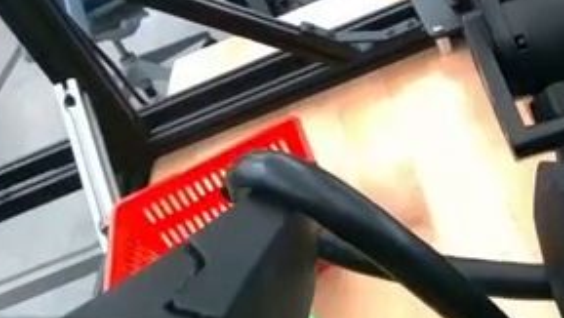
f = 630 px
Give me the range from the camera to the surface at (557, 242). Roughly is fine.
The depth at the surface at (557, 242) is 9cm.
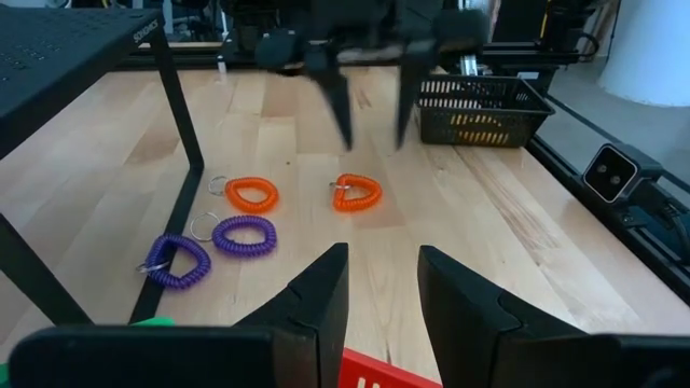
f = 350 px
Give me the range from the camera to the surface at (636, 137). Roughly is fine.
The depth at the surface at (636, 137) is 209cm.
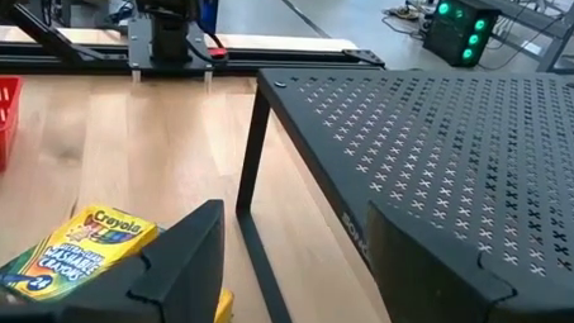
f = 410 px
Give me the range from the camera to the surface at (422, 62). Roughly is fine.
The depth at the surface at (422, 62) is 326cm.
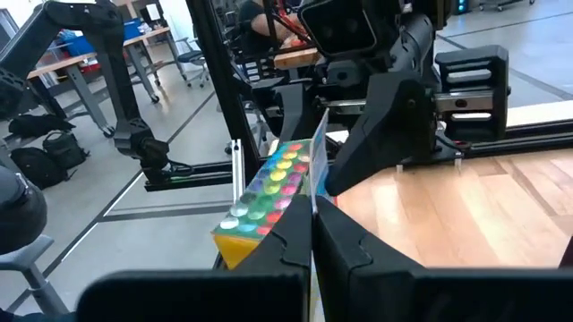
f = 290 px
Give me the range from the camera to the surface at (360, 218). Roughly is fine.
The depth at the surface at (360, 218) is 49cm.
